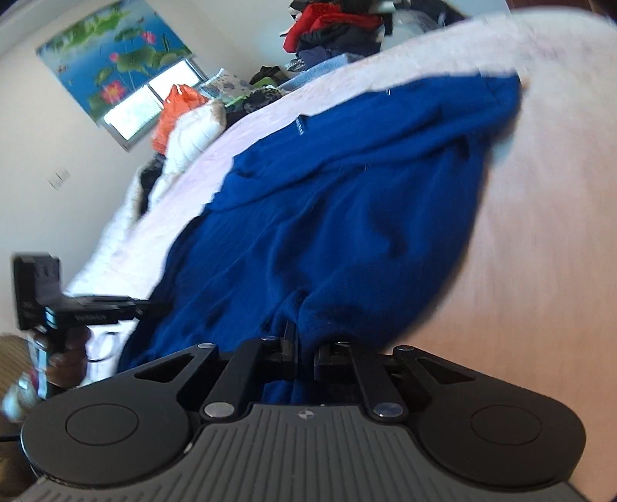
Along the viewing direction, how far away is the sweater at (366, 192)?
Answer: roughly 21.6 cm
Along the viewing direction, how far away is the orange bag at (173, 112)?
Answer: roughly 121.9 cm
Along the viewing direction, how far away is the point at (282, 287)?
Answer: roughly 20.1 cm
